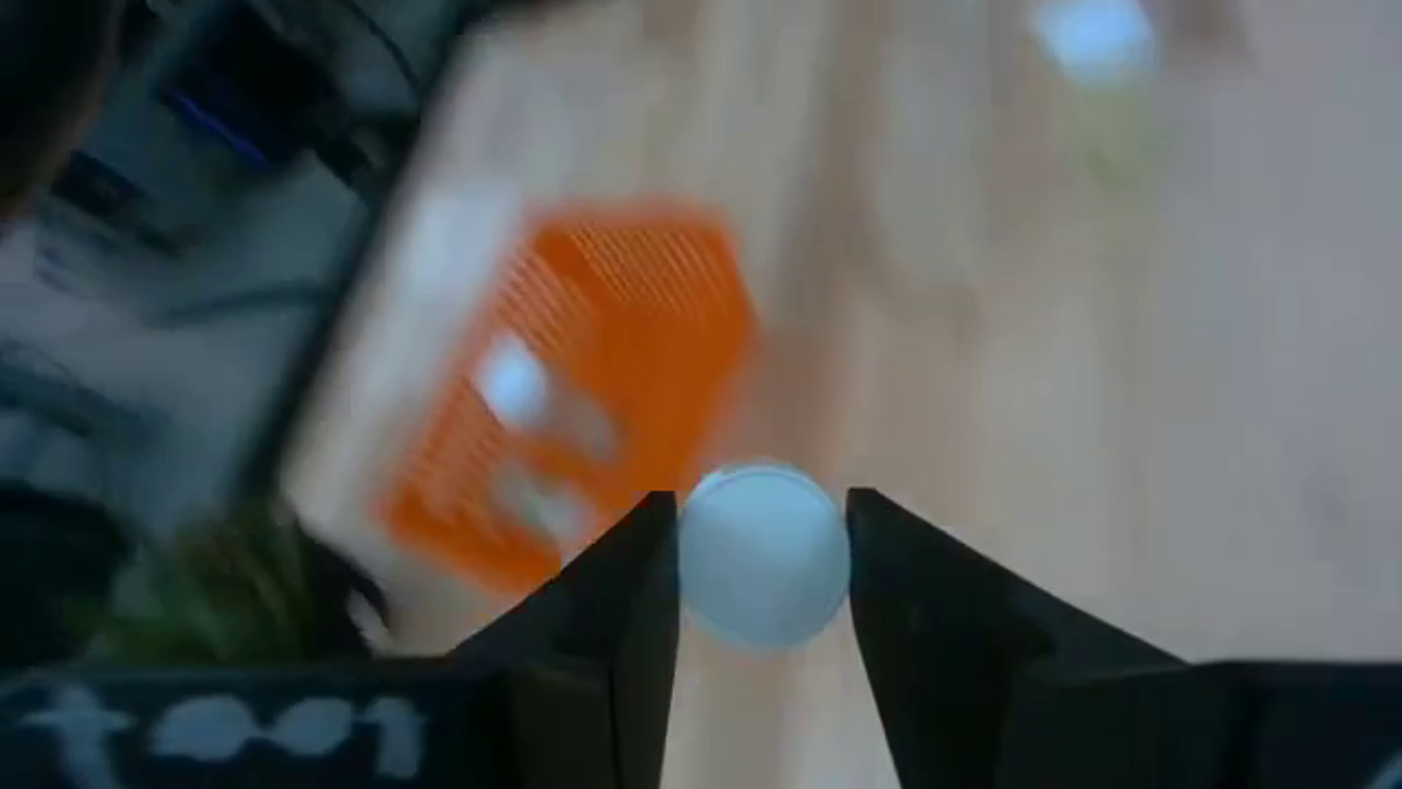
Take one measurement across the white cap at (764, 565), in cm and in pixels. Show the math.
Real span ≈ 2.4 cm
Edge pixels: (764, 465), (764, 647)
Span in pixels = 647 - 465 = 182 px
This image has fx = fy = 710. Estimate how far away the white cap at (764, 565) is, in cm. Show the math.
Distance = focal length * real span / span in pixels = 710 * 2.4 / 182 = 9.4 cm
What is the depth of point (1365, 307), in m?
0.193
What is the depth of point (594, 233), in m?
0.293
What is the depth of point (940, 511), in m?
0.226
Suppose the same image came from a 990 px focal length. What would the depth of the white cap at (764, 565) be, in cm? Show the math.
Distance = focal length * real span / span in pixels = 990 * 2.4 / 182 = 13.1 cm
